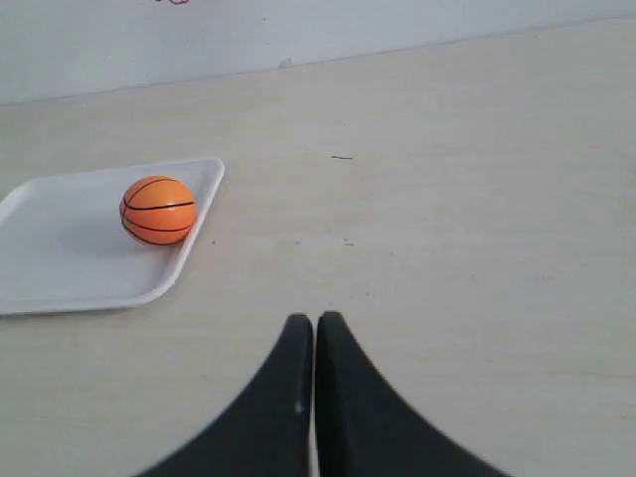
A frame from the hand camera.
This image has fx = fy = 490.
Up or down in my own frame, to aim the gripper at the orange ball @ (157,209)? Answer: It's down in the gripper's frame.
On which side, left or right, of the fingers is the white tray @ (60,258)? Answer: Left, no doubt.
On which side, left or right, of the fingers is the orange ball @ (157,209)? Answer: Left, no doubt.
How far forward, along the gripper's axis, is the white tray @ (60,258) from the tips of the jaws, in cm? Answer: 30.8 cm more.
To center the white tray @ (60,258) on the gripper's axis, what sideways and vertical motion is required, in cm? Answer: Move the gripper 22.8 cm left and 11.9 cm down.
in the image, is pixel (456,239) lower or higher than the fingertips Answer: In the image, pixel (456,239) appears higher than the fingertips.
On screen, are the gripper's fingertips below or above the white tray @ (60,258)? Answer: In the photo, the gripper's fingertips are below the white tray @ (60,258).
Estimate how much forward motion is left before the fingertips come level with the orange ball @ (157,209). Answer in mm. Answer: Roughly 281 mm ahead of the tips.
